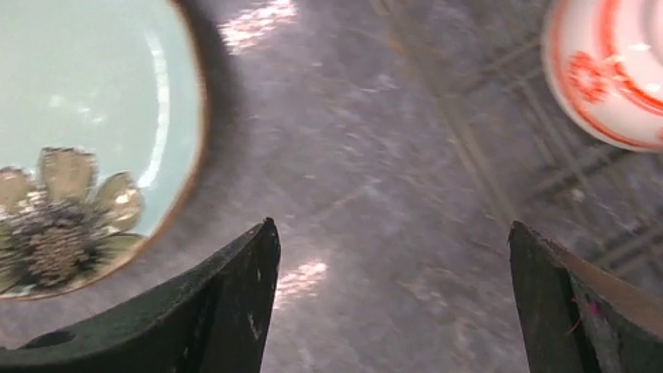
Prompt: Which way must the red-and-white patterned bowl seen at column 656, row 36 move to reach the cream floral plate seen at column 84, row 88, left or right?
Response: Left.

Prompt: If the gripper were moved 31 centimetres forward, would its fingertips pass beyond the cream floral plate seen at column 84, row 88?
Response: Yes.

